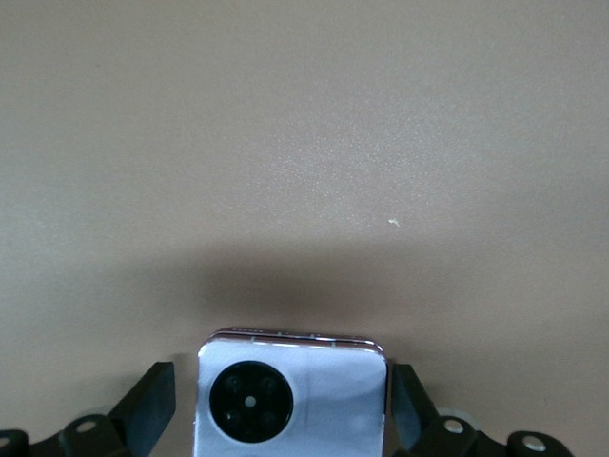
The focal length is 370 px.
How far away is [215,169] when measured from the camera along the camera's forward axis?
15.4 cm

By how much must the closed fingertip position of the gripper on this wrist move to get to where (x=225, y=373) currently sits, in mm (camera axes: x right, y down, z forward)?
(-21, -8, -24)

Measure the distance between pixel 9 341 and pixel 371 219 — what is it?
16.4 centimetres

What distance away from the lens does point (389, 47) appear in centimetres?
15.0

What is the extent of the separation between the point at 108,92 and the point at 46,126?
3.0cm

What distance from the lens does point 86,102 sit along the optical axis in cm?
15.5

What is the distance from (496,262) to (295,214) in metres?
0.085

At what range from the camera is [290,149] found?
0.502 feet

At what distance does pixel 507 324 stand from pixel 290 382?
0.092 meters

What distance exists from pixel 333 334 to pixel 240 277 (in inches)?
1.81

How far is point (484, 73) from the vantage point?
0.491 ft

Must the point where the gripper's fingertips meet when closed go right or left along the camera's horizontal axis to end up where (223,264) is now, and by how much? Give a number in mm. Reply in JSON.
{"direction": "left", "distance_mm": 25}

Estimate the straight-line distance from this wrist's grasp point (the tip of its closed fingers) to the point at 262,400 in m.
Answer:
0.025

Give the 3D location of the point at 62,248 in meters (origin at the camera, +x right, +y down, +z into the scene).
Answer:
(-0.105, 0.007, 0.157)

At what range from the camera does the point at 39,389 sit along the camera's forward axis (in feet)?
0.520

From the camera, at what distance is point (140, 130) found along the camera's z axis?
6.08 inches

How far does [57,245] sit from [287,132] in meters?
0.110

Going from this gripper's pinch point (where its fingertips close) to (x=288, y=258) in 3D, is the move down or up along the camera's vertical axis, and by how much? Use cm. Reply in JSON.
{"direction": "up", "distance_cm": 5.1}

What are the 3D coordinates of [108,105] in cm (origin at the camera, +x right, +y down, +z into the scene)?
(-8.4, -5.4, 15.4)

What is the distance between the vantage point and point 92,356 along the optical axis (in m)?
0.158

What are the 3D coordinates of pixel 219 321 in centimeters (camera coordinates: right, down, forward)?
(-3.7, 3.8, 15.6)

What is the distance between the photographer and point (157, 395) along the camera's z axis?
0.135 m
